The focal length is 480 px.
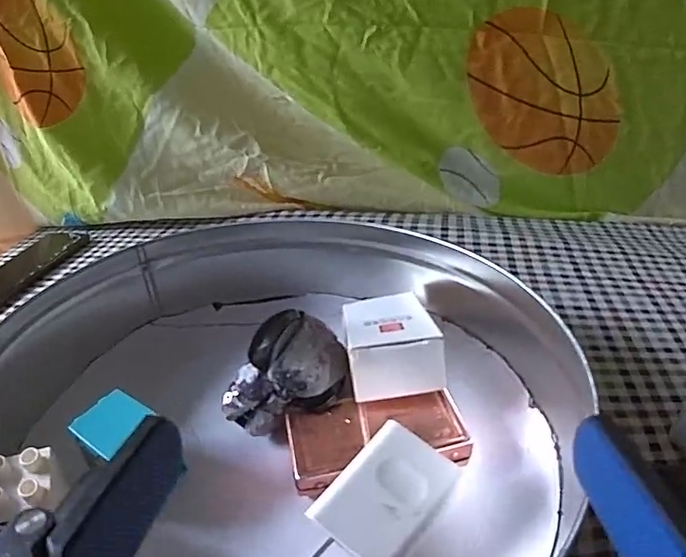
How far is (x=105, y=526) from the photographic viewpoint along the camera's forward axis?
71 mm

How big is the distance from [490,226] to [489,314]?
22.4cm

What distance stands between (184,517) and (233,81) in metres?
0.375

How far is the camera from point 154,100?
0.419 m

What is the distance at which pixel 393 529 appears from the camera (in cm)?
13.7

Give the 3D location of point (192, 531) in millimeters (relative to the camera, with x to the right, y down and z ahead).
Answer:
(-62, 101, 165)

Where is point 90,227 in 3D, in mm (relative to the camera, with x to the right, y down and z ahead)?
(-292, -59, 491)

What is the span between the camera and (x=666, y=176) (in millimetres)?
401

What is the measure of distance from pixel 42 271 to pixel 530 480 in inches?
17.09

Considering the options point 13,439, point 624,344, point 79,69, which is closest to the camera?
point 13,439

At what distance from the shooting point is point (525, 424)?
7.67 inches

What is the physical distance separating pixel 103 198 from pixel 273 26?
0.245 metres

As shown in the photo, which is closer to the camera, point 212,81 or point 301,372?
point 301,372

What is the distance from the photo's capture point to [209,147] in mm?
443

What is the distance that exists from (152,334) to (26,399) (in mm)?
93

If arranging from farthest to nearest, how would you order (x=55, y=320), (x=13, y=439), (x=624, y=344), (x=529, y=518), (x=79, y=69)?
(x=79, y=69)
(x=624, y=344)
(x=55, y=320)
(x=13, y=439)
(x=529, y=518)

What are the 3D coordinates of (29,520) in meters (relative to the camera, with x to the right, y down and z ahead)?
(-0.059, 0.044, 0.065)

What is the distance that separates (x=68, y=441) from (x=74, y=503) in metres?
0.168

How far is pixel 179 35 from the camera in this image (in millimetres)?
392

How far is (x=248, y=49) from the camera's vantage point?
391 millimetres

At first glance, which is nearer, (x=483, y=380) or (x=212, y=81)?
(x=483, y=380)

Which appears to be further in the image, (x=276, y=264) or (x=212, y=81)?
(x=212, y=81)

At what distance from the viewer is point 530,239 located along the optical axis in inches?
15.89
